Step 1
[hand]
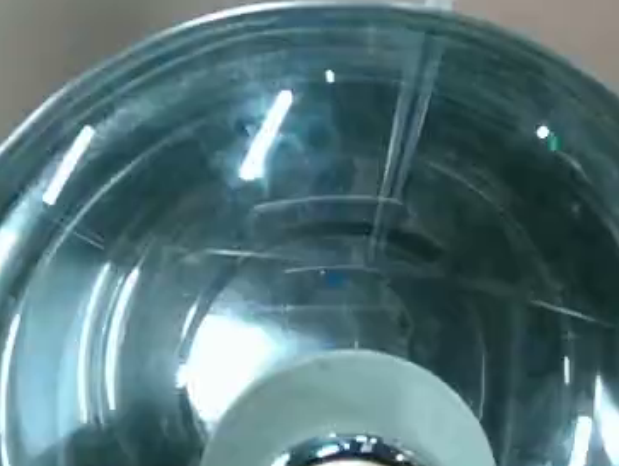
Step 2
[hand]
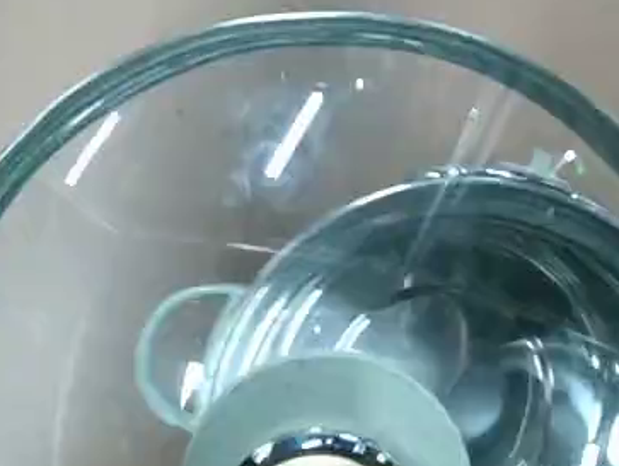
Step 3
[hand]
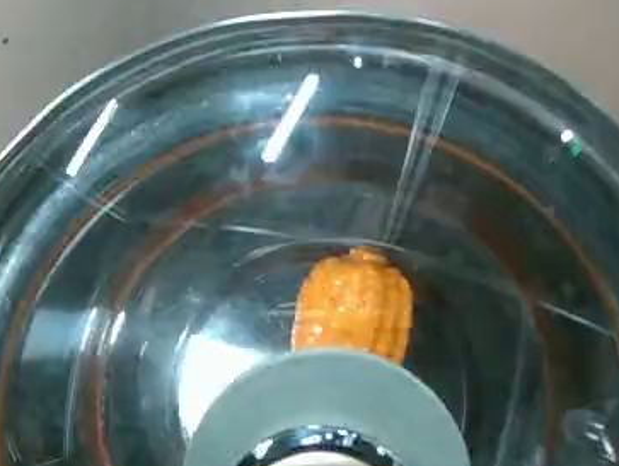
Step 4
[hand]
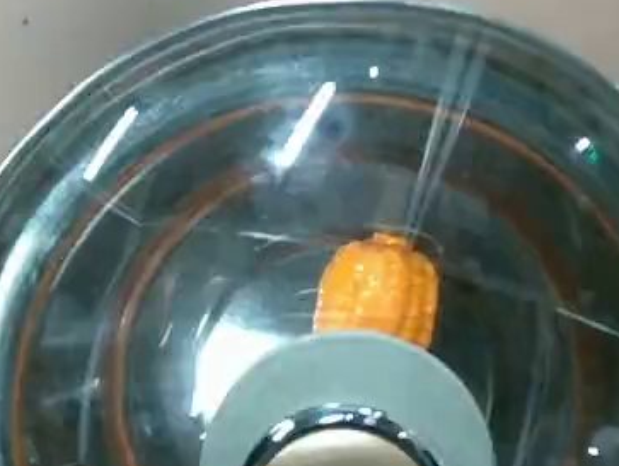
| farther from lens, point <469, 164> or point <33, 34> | Point <33, 34> |
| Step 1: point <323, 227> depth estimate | 24.6 centimetres |
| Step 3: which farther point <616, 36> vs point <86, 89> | Point <616, 36> |
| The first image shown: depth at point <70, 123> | 18.3 centimetres |
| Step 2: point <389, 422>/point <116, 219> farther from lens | Point <116, 219> |
